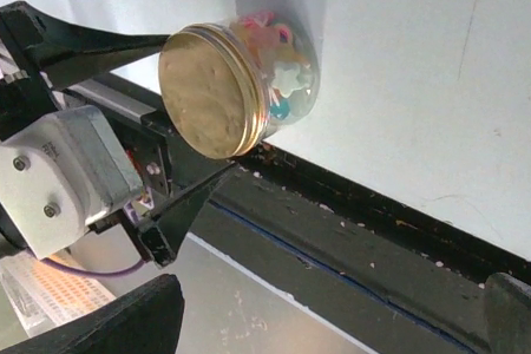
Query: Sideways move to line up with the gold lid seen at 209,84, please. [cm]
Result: Roughly 7.5 cm left for the gold lid seen at 209,84.
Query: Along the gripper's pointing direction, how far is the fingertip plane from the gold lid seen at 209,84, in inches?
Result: 7.1 in.
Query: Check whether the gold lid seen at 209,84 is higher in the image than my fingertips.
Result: Yes.
